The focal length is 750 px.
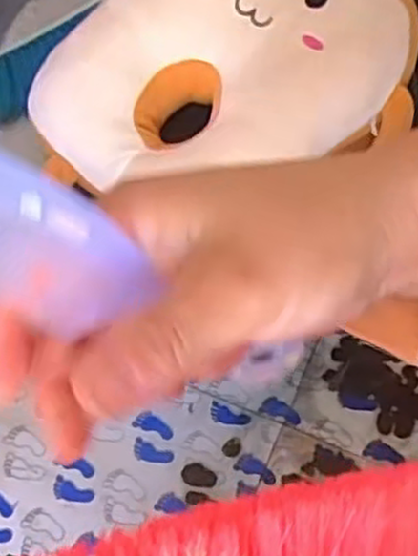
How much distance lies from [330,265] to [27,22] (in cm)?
73.6

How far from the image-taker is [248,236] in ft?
0.647

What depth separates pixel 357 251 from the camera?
0.206 m

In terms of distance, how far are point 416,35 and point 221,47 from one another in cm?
16.0

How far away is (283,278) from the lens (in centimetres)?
19.6

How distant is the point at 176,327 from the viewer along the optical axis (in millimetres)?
187

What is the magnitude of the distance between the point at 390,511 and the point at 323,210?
85mm

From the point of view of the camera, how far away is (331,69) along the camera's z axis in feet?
2.089

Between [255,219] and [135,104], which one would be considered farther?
[135,104]

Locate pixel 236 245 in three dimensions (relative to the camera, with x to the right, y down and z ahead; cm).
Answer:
(0.7, -0.8, 19.6)

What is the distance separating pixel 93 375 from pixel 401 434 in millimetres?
550

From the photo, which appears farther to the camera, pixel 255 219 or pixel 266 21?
pixel 266 21

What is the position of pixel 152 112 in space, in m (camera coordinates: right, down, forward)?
(-0.051, -0.146, 0.694)

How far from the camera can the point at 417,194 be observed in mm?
218

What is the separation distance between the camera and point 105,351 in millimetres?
180

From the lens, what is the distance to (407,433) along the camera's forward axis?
2.221 feet

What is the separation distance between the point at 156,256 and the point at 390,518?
98 millimetres

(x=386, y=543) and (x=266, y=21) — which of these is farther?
(x=266, y=21)

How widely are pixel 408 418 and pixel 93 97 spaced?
405 millimetres

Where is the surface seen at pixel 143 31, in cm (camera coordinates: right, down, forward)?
(-5.8, -21.4, 69.2)

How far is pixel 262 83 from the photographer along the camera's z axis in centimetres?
64.6
